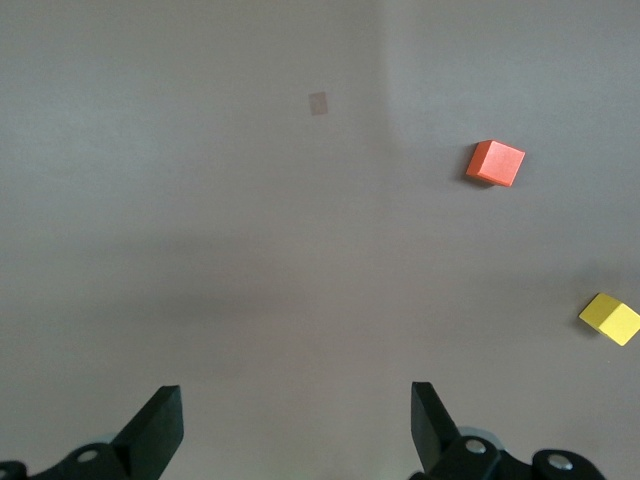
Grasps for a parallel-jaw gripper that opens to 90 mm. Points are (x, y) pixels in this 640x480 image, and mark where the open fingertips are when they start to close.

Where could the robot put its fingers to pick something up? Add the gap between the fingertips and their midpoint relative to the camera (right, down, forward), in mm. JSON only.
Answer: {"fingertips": [[479, 194], [502, 132]], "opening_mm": 90, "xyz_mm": [237, -113, 544]}

